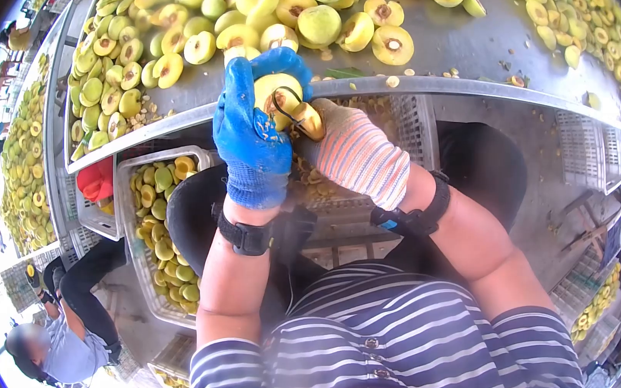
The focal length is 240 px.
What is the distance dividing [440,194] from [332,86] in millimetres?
172

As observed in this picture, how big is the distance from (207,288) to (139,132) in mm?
270

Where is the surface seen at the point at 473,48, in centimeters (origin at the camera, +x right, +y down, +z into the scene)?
(26.6, -24.5, 26.4)

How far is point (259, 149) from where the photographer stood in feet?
0.630

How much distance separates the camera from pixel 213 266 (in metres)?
0.246

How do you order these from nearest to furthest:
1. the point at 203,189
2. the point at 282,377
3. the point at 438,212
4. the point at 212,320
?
the point at 282,377, the point at 438,212, the point at 212,320, the point at 203,189

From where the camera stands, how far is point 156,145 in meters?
0.715

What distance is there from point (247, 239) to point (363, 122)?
0.161m

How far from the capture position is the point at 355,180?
21.6 cm

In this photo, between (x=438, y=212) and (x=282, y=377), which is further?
(x=438, y=212)

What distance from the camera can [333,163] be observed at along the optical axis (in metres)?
0.218

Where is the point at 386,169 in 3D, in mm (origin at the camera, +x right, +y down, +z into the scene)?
(68, -22, 204)

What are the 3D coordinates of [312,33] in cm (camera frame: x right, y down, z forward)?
(0.0, -21.1, 25.9)

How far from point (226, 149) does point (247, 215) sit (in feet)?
0.235

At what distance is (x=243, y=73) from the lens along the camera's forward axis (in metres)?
0.170

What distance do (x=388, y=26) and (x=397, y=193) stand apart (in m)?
0.239

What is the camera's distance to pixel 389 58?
10.51 inches

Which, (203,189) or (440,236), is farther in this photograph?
(203,189)

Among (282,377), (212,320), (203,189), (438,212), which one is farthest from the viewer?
(203,189)

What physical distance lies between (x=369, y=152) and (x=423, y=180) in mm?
62

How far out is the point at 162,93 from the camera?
344mm

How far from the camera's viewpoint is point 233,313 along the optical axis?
253mm
